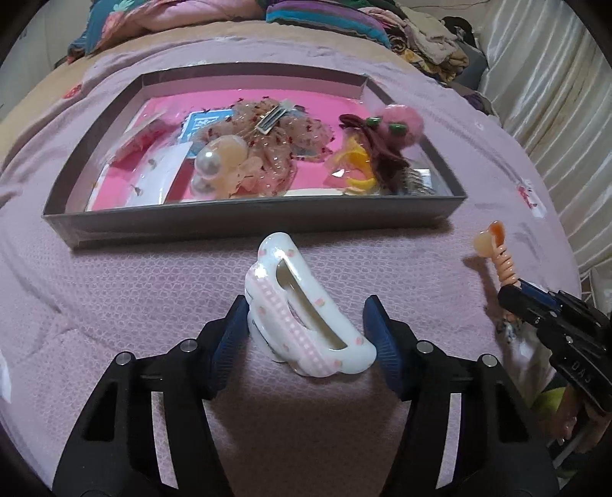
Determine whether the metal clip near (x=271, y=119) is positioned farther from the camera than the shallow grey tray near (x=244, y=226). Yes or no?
Yes.
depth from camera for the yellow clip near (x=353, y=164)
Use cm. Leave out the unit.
17.9
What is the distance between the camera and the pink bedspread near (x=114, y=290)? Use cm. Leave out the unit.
10.1
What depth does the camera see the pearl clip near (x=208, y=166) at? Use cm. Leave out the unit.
11.4
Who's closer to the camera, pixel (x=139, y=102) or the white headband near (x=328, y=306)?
white headband near (x=328, y=306)
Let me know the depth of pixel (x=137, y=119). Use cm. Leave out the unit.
18.4
